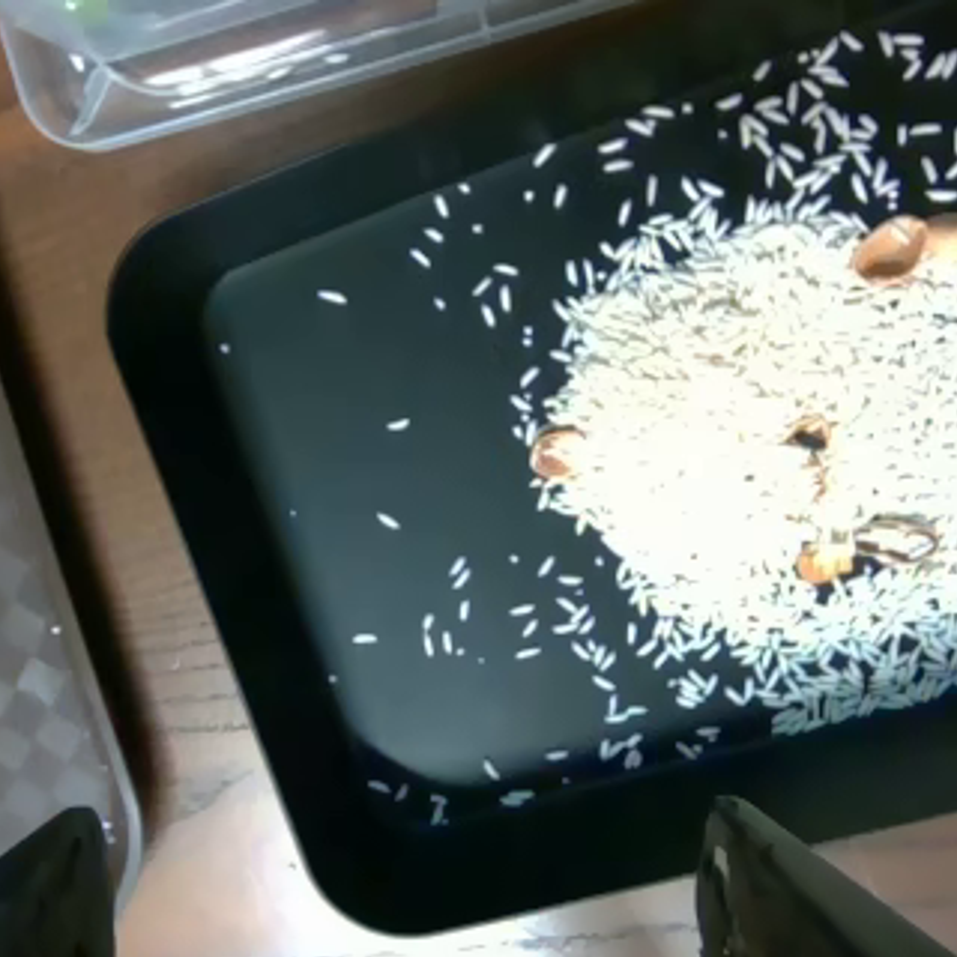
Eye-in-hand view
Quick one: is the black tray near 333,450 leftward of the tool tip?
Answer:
yep
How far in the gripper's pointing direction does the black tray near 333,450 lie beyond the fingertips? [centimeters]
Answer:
17.8
